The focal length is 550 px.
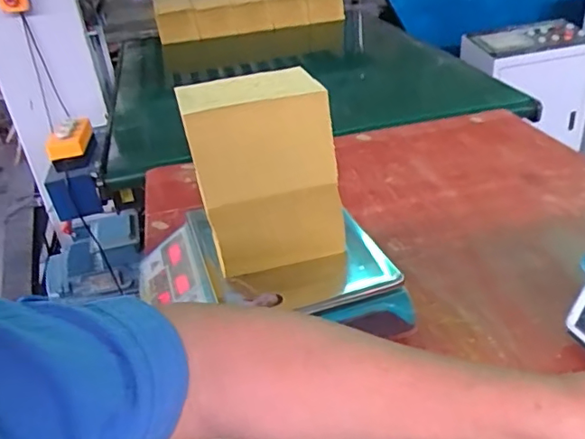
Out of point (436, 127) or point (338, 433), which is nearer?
point (338, 433)

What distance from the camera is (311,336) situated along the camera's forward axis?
0.333m

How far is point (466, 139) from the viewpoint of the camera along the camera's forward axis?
1.261 meters

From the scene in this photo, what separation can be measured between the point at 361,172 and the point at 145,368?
2.820 ft

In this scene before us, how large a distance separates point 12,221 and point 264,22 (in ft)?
3.944

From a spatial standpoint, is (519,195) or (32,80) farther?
(32,80)

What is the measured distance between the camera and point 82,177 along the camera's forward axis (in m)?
1.212

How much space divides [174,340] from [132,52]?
1.989 m

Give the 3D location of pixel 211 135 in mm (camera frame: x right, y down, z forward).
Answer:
(-89, -93, 605)

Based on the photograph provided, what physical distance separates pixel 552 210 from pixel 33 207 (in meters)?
1.624

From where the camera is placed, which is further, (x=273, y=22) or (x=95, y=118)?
(x=273, y=22)

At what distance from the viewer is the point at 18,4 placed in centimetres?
149.1

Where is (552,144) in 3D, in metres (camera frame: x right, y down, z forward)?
(0.564, -0.161, 1.170)

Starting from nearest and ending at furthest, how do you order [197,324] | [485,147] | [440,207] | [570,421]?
[570,421] < [197,324] < [440,207] < [485,147]

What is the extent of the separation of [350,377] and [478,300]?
1.809 ft

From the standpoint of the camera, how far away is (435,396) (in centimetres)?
30.4

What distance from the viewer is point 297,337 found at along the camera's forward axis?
13.15 inches

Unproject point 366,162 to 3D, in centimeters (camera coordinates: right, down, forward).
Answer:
(15.6, -12.1, 115.0)

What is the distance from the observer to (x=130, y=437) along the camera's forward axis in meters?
0.293

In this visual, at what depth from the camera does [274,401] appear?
327 millimetres

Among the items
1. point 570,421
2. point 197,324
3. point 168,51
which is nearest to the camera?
point 570,421

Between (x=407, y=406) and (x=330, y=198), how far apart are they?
0.386 metres

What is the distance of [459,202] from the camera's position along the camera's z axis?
99.7cm
